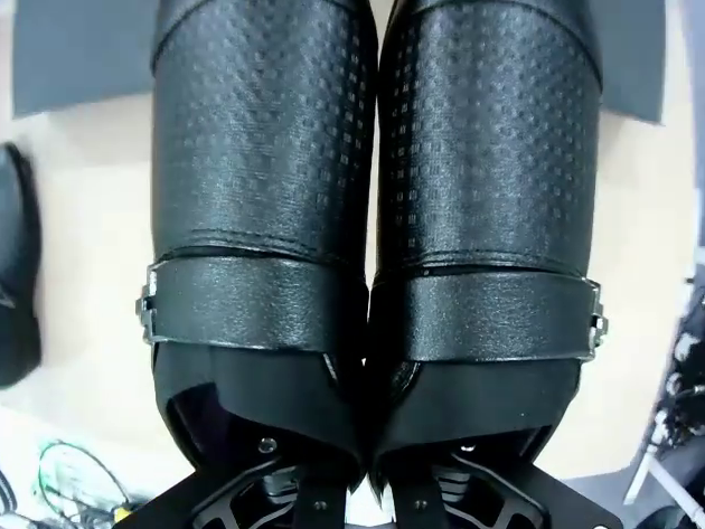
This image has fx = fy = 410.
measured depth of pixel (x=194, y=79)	8.9 cm
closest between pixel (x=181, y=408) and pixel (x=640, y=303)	pixel (x=181, y=408)
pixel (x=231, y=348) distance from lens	8.7 cm
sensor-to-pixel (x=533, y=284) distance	8.4 cm
